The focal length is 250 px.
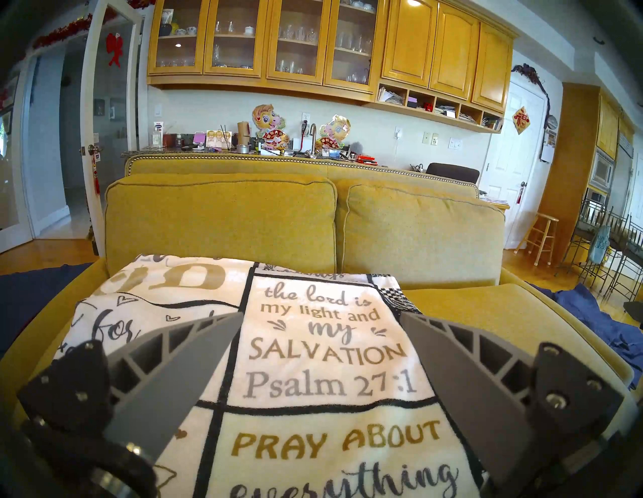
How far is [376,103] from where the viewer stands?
1854mm

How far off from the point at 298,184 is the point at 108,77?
192.1cm

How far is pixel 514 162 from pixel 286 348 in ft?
11.382

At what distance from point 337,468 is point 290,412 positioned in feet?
0.258

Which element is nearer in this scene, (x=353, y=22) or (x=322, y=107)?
(x=353, y=22)

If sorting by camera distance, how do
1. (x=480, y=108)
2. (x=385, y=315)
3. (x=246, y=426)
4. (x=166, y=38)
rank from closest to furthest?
(x=246, y=426) → (x=385, y=315) → (x=166, y=38) → (x=480, y=108)

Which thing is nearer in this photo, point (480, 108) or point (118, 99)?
point (118, 99)

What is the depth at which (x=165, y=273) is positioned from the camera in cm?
47.0

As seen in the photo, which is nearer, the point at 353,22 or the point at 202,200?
the point at 202,200

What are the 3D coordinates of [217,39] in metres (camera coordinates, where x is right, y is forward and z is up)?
(-0.742, 1.469, 1.512)

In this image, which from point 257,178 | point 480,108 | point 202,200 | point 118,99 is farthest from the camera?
point 480,108

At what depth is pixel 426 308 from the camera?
21.14 inches

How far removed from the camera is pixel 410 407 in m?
0.276

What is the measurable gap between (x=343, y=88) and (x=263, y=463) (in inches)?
83.36

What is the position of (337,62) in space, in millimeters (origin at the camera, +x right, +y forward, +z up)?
(130, 1690, 1419)

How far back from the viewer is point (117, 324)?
0.317m

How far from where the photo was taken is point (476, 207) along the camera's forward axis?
30.95 inches

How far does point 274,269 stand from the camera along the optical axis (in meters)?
0.564

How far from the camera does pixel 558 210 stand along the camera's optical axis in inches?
102.65

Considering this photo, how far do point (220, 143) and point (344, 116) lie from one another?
3.682 feet

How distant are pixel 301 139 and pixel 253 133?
42.3 cm

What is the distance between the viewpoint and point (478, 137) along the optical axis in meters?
2.387

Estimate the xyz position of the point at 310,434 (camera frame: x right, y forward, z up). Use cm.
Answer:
(-1.1, 24.0, -19.8)
